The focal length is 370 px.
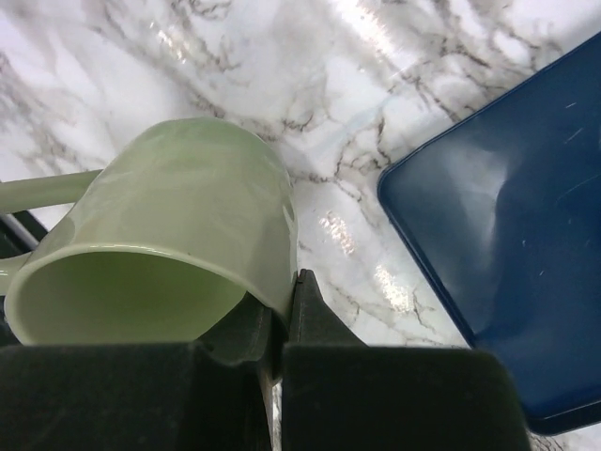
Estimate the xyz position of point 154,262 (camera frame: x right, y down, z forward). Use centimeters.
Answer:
(-6.6, 1.6, 16.4)

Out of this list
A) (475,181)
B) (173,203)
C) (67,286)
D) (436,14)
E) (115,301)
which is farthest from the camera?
(475,181)

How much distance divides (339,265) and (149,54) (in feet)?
0.58

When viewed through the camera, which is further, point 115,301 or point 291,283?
point 115,301

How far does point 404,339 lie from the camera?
0.26 m

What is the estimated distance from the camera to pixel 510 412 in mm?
31

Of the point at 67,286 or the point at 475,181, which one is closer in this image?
the point at 67,286

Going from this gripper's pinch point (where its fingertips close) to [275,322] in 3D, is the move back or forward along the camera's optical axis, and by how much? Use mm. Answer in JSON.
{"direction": "back", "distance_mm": 54}

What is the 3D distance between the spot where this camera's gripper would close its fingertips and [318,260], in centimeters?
10.0

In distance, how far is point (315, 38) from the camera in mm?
202

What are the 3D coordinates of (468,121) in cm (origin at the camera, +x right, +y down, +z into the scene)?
(8.9, -5.7, 19.7)

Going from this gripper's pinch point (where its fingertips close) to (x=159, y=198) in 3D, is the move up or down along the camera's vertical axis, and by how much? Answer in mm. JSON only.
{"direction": "up", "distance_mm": 28}

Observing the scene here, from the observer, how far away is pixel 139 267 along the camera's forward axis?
0.16 metres

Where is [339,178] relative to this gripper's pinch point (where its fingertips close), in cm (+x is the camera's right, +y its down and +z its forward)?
(2.8, -5.0, 7.7)

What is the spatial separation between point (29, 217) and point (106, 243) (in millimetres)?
256

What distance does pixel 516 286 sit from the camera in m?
0.22

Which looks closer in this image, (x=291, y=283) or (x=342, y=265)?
(x=291, y=283)

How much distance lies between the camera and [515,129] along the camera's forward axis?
0.639ft

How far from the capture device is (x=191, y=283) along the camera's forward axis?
17.1 cm

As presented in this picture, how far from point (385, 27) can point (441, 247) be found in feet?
0.42

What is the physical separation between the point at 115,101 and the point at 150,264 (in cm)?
13.5

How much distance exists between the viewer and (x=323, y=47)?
0.665ft

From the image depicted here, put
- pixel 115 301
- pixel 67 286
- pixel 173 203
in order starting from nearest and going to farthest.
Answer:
1. pixel 173 203
2. pixel 67 286
3. pixel 115 301

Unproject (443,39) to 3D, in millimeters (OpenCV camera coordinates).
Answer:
(73, -98, 190)

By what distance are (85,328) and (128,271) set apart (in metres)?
0.03

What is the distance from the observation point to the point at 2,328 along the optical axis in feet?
1.05

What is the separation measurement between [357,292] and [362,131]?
107mm
